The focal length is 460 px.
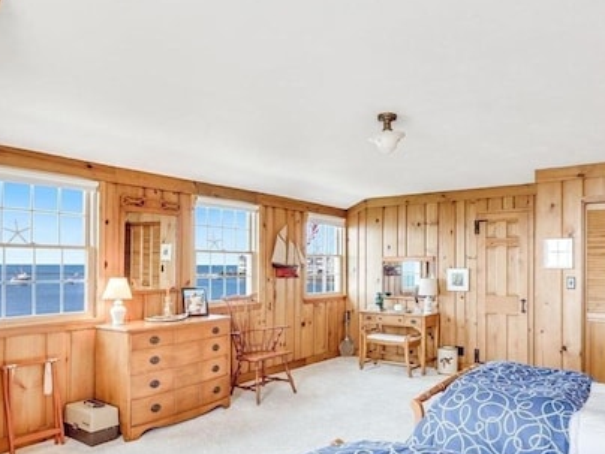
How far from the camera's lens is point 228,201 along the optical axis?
214 inches

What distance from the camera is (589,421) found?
6.46 feet

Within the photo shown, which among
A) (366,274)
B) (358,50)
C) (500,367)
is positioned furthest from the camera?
(366,274)

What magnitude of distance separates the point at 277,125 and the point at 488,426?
8.22 ft

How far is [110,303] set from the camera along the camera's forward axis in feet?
14.1

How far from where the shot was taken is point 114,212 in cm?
438

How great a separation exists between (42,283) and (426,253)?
15.1 feet

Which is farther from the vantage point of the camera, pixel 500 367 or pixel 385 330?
pixel 385 330

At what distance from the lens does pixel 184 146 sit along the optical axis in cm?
420

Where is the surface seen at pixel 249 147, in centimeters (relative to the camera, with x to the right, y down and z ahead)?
(-46, -70, 424)

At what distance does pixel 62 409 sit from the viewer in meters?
3.83

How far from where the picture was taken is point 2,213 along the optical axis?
3791 millimetres

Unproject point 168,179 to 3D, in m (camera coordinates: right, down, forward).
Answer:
(-1.33, -0.47, 4.80)

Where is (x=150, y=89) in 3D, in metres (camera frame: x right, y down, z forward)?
(-0.90, -0.81, 2.92)

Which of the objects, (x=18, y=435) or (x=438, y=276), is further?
(x=438, y=276)

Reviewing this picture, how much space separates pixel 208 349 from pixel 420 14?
11.4ft

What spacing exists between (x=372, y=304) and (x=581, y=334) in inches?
118

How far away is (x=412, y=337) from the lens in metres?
5.84

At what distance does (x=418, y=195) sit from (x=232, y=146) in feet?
10.5

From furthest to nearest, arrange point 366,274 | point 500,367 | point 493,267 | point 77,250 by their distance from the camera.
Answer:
1. point 366,274
2. point 493,267
3. point 77,250
4. point 500,367

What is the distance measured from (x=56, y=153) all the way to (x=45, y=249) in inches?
31.1

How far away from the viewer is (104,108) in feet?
10.7

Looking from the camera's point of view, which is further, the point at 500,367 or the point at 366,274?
the point at 366,274
